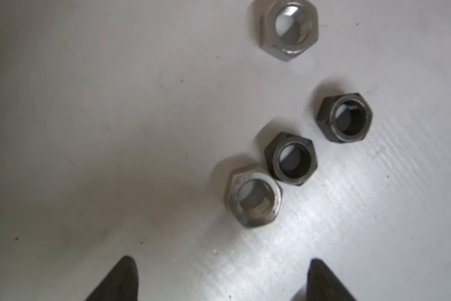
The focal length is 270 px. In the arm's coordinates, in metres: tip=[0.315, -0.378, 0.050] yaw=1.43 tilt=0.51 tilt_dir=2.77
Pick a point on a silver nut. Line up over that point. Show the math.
Silver nut: at (253, 196)
Spot straight below the gripper: (215, 239)
Gap right in the image ≈ 0.018 m
Gap up in the image ≈ 0.019 m
Image right, in the arm's axes = (cos(yaw), sin(yaw)) = (cos(1.43), sin(1.43)) = (0.140, 0.990)
Image up, in the arm's axes = (-sin(yaw), cos(yaw)) = (-0.990, 0.140)
Move = gap right × image right + gap up × image up = 0.018 × (0.140, 0.990) + 0.019 × (-0.990, 0.140) = (-0.016, 0.020) m
New position = tip + move = (0.315, -0.378) + (-0.016, 0.020) = (0.299, -0.358) m
Distance to move = √((-0.016)² + 0.020²) = 0.026 m
Lined up already (within 0.02 m)? 0.026 ≥ 0.02, so no
